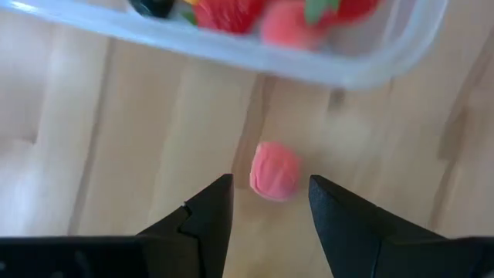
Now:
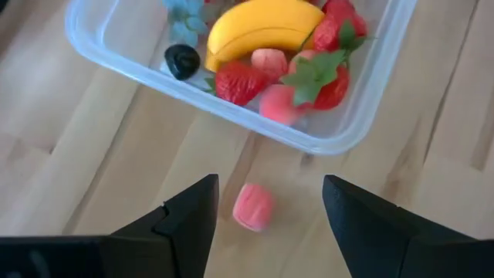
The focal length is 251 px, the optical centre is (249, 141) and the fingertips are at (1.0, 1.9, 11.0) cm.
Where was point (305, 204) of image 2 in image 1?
[340, 157]
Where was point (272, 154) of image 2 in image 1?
[290, 98]
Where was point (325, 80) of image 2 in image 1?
out of view
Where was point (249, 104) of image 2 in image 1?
[247, 36]
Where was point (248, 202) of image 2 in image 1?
[267, 169]
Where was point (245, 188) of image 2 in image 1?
[261, 152]
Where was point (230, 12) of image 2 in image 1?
out of view
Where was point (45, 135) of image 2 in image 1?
[23, 121]
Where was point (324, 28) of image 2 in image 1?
out of view
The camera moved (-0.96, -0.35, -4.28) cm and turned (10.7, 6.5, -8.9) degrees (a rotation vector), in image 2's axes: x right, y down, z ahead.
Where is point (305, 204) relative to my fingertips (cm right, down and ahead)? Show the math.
Match in image 1: (340, 157)
Lens distortion: small
With the camera's turn undone = (340, 157) rotated by (-10.7, -6.5, 8.9) degrees = (304, 216)
Parallax in y = 216 - 204 = 12 px
Pixels from centre = 216 - 141 = 75 px
Depth = (focal length * move down - pixels from centre * move ahead) / parallax = (251 * (-0.35) - 75 * (-4.28)) / 12 = (-87.85 - (-321)) / 12 = 233.15 / 12 = 19.4 cm
Right of the camera = (x - centre x) * depth / focal length = (305 - 249) * 19.4 / 251 = 4.3 cm
Down from the camera = (y - centre y) * depth / focal length = (204 - 141) * 19.4 / 251 = 4.9 cm
From the fingertips = (right, down, depth) - fingertips = (4.3, 4.9, 19.4) - (1.0, 1.9, 11.0) = (3.3, 3.0, 8.4) cm
If I closed now, would that point be between the fingertips? no
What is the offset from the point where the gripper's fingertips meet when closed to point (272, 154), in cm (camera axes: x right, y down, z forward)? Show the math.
Match in image 1: (290, 98)
Lens distortion: small
With the camera's turn undone = (290, 98) rotated by (-10.7, -6.5, 8.9) degrees = (263, 150)
Parallax in x = 263 - 272 = -9 px, too small to triangulate
Estimated depth ~ 19.1 cm
Right of the camera = (x - centre x) * depth / focal length = (272 - 249) * 19.1 / 251 = 1.8 cm
Down from the camera = (y - centre y) * depth / focal length = (154 - 141) * 19.1 / 251 = 1.0 cm
From the fingertips = (right, down, depth) - fingertips = (1.8, 1.0, 19.1) - (1.0, 1.9, 11.0) = (0.8, -0.9, 8.1) cm
If I closed now, would that point be between the fingertips? no
